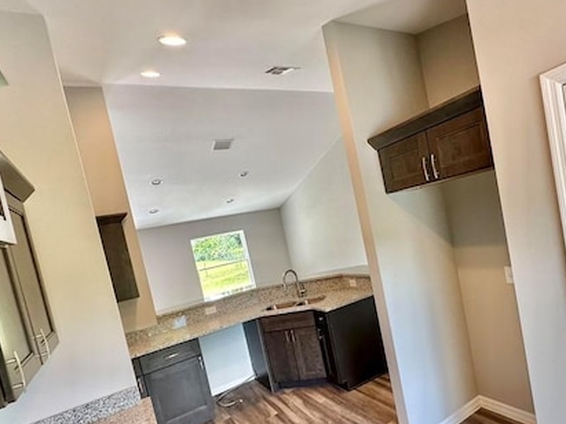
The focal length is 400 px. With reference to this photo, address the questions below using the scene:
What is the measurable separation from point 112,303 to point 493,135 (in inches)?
82.2

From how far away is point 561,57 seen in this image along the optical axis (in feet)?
4.68

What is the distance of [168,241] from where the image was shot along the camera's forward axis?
8557 millimetres

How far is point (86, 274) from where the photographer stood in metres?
2.20

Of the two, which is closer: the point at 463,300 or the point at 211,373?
the point at 463,300

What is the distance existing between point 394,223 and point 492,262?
727 millimetres

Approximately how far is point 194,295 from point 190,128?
16.7 feet

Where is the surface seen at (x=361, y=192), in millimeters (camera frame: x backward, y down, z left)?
(-2509, -120, -510)

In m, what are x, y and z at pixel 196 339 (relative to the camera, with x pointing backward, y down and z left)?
(-3.66, 1.17, 0.76)

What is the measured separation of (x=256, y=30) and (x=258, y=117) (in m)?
2.26

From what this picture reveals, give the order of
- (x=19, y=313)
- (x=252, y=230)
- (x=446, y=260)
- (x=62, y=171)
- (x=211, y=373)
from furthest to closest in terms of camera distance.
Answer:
(x=252, y=230), (x=211, y=373), (x=446, y=260), (x=62, y=171), (x=19, y=313)

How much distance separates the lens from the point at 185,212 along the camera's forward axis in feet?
25.9

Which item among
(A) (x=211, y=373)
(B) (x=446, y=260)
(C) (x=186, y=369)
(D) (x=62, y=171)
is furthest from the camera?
(A) (x=211, y=373)

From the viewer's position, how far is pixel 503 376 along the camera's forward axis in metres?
2.56

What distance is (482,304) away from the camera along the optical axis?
2.62 metres

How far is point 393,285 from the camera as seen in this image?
248 cm

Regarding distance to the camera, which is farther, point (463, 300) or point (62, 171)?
point (463, 300)

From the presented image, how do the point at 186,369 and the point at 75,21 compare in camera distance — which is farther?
the point at 186,369

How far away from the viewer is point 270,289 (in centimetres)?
472

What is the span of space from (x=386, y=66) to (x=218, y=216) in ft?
22.3

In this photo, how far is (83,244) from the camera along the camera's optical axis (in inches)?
87.3

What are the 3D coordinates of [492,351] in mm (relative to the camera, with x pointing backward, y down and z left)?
(-2618, 1009, -1513)

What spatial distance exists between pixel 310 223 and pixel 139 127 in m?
4.65
